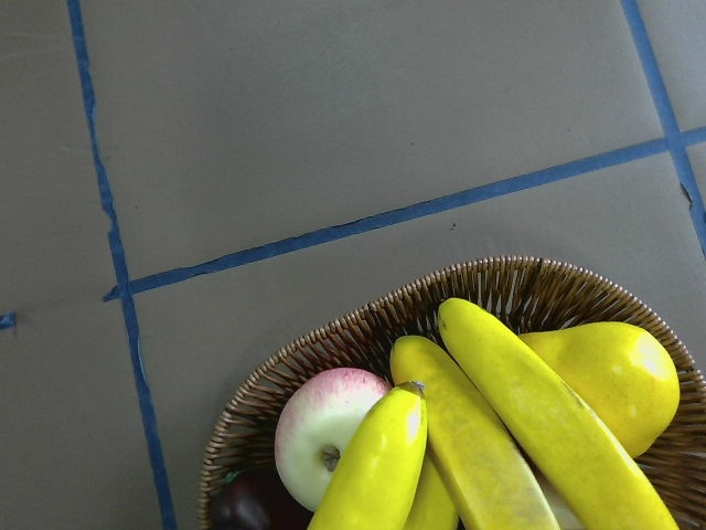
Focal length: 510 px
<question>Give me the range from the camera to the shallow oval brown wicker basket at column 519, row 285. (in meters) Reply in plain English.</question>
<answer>Roughly 0.293 metres from the viewpoint.</answer>
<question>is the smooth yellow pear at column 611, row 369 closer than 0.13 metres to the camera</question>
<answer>No</answer>
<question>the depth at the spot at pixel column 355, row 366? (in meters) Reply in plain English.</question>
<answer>That's 0.304 metres.</answer>
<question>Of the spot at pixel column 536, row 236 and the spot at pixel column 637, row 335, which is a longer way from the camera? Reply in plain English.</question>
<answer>The spot at pixel column 536, row 236 is deeper.</answer>
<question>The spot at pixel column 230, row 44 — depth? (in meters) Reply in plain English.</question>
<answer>Close to 0.351 metres.</answer>
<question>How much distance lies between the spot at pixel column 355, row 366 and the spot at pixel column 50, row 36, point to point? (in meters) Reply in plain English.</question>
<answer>Somewhere around 0.314 metres.</answer>
